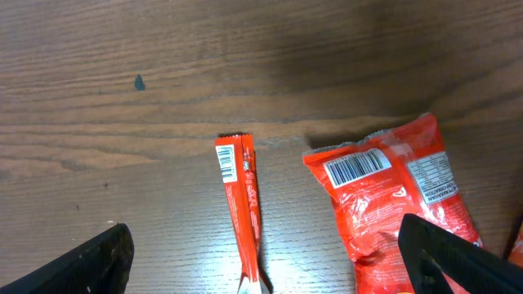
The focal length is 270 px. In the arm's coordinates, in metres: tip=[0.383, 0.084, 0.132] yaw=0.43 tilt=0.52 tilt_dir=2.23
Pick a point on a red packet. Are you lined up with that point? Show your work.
Red packet: at (234, 146)
Spot straight below the gripper: (280, 197)
Gap right in the image ~ -0.040 m
Gap up in the image ~ 0.044 m
Image right, in the arm's axes = (cos(yaw), sin(yaw)) = (cos(0.43), sin(0.43)) = (0.909, 0.417)
Image up, in the arm's axes = (-sin(yaw), cos(yaw)) = (-0.417, 0.909)
Move = gap right * image right + gap up * image up = -0.040 * (0.909, 0.417) + 0.044 * (-0.417, 0.909) = (-0.055, 0.023) m
Goal = tip + move = (0.383, 0.084) + (-0.055, 0.023) = (0.328, 0.107) m
Distance to move = sqrt((-0.055)**2 + 0.023**2) = 0.060 m
Lined up (within 0.02 m)? 0.060 >= 0.02, so no
